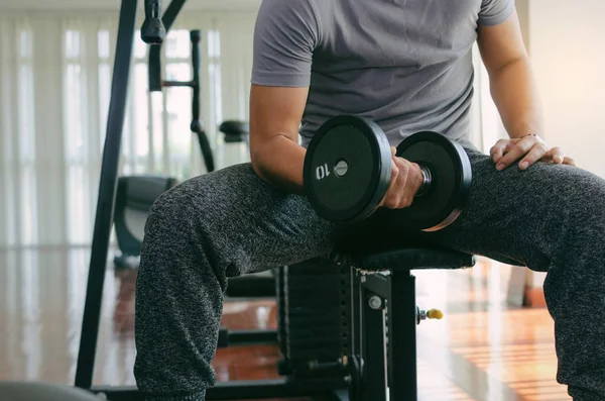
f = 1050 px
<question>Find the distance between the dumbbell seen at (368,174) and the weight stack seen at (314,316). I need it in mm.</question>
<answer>1171 millimetres</answer>
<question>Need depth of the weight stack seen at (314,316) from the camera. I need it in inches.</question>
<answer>107.2 inches</answer>
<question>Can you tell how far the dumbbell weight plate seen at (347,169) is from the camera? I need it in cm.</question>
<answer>165.0 centimetres</answer>
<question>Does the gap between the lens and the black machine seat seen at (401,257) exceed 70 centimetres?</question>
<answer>Yes</answer>
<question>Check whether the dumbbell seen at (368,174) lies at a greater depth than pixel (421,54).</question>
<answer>No</answer>
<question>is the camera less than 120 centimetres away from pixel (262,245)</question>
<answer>No</answer>
